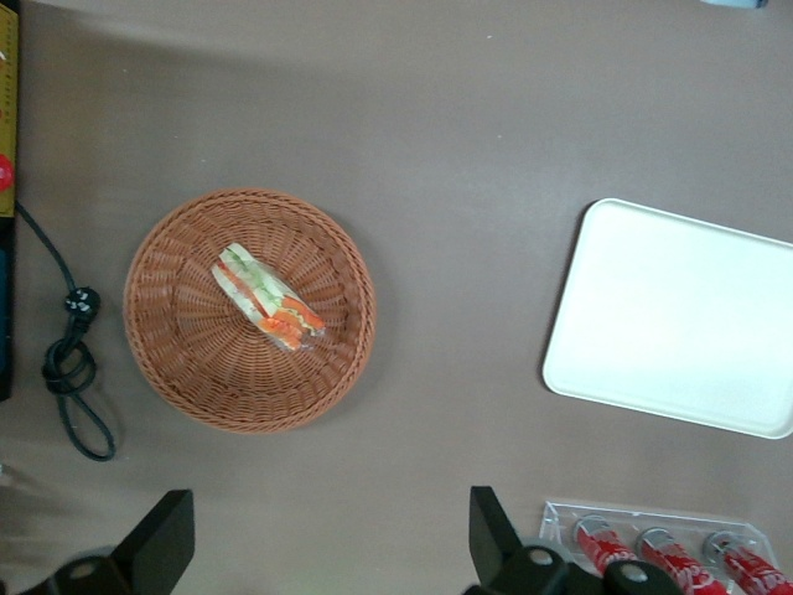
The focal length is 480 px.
(1) bigger irl: the sandwich or the reddish wicker basket @ <187, 371>? Return JSON.
Solution: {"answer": "reddish wicker basket"}
(2) With the cream tray @ <683, 316> as the goal, is the required motion of the reddish wicker basket @ <187, 371> to the left or to the right in the image? Return JSON.
Solution: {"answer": "right"}
(3) Work out the camera-relative left/right, up/down and forward/back move that takes the reddish wicker basket @ <187, 371> to the spot where the sandwich @ <269, 299> is. (Unit: cm) No need to be exact. Positive means right and down and forward. Return JSON.
Solution: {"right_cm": 11, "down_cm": -9, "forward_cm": -4}
